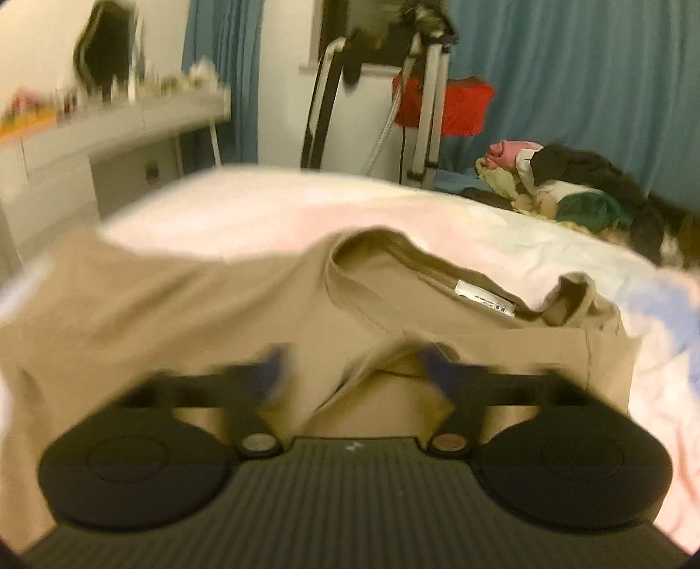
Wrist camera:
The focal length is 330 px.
Figure out whether the point at [472, 62] or the point at [373, 130] is nearer the camera. Answer in a sentence. Answer: Weighing the point at [373, 130] against the point at [472, 62] for camera distance, the nearer is the point at [472, 62].
Need the camera-distance difference: the point at [149, 37] minus the point at [236, 275]. Report lengths in millimeters. Answer in a sentence. Answer: The camera's distance to the point at [149, 37] is greater than its distance to the point at [236, 275] by 841 millimeters.
the depth at the point at [204, 76] (millimeters)? Answer in a sentence. Answer: The point at [204, 76] lies at roughly 1288 millimeters from the camera.
Between the point at [243, 304] and the point at [574, 198], which is further from where the shot was taken? Answer in a sentence. Answer: Of the point at [574, 198] and the point at [243, 304], the one farther from the camera is the point at [574, 198].
